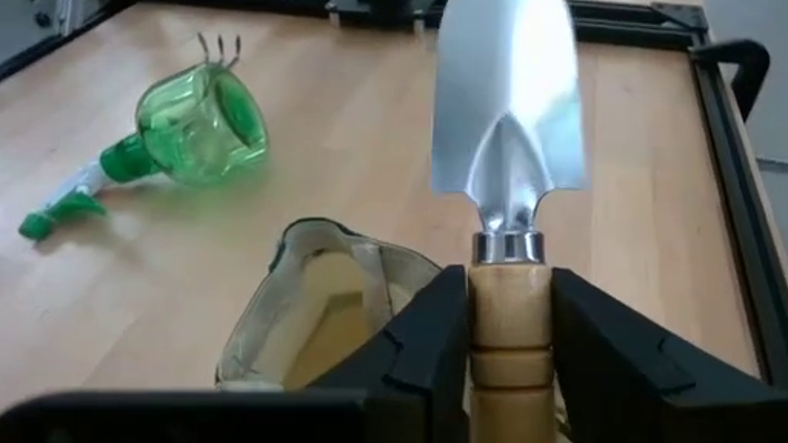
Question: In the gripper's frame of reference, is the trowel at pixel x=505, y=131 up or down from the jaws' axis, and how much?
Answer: 3.3 cm up

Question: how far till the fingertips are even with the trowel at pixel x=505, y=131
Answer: 1.2 cm

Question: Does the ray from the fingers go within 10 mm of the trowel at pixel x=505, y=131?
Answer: No

